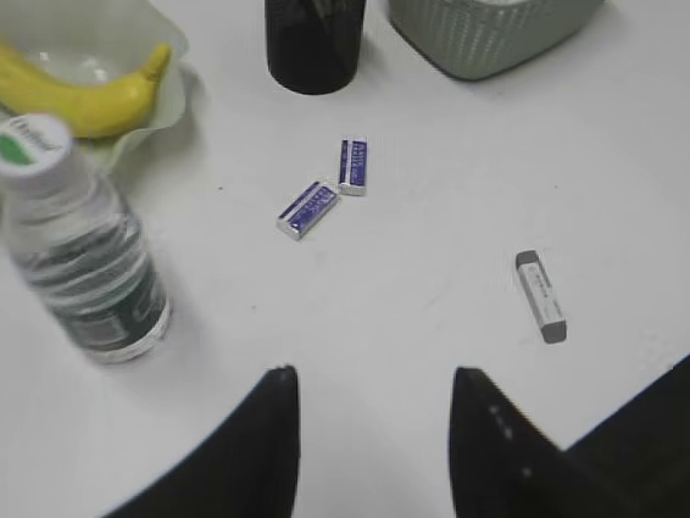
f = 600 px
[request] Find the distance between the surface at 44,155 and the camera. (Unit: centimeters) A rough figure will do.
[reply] 23 centimetres.
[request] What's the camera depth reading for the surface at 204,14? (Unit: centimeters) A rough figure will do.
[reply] 53 centimetres.
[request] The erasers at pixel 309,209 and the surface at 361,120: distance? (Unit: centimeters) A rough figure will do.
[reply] 11 centimetres.
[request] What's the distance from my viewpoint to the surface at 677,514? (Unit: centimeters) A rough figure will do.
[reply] 35 centimetres.
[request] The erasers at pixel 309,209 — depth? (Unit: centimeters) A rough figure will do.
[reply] 42 centimetres.
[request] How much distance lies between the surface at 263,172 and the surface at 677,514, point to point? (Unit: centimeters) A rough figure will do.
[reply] 35 centimetres.
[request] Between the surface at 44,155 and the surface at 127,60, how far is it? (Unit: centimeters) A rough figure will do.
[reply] 27 centimetres.
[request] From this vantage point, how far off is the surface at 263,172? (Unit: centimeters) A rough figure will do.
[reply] 45 centimetres.
